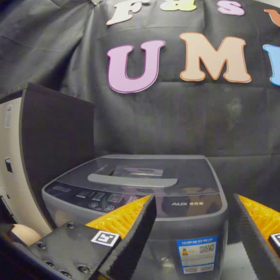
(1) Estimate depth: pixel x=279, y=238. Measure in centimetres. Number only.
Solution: 4.4
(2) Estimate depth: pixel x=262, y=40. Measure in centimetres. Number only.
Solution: 50.6
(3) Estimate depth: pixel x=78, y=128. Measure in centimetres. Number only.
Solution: 47.3
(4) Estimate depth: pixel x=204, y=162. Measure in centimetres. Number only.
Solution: 42.1
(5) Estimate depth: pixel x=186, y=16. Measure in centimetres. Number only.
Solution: 60.0
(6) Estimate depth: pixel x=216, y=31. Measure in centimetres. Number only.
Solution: 56.3
